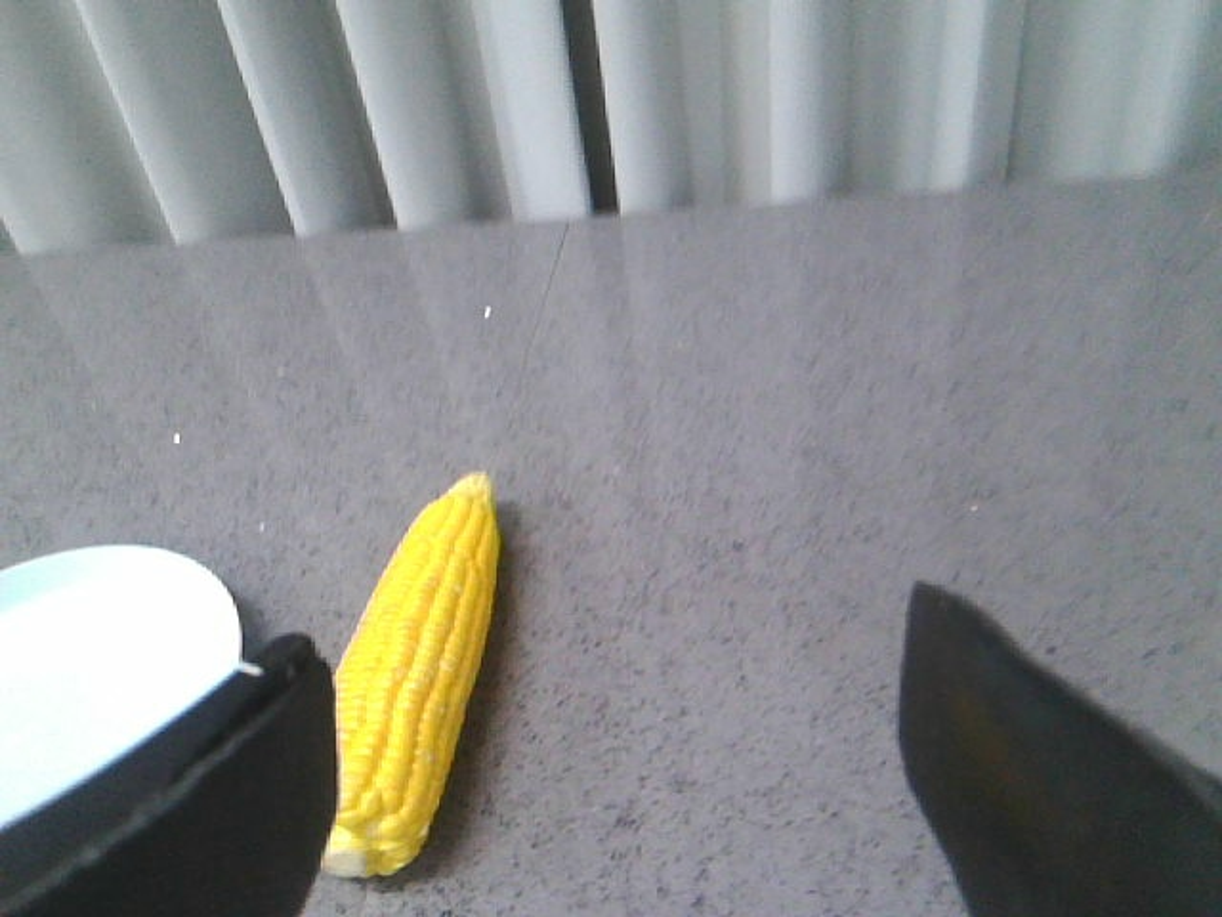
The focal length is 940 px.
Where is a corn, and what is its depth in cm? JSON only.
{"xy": [405, 677], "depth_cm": 31.9}
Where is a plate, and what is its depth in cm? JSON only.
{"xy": [121, 635], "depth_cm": 41.0}
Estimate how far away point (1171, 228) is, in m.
0.588
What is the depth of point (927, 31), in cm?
62.3
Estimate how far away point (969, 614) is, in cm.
11.2
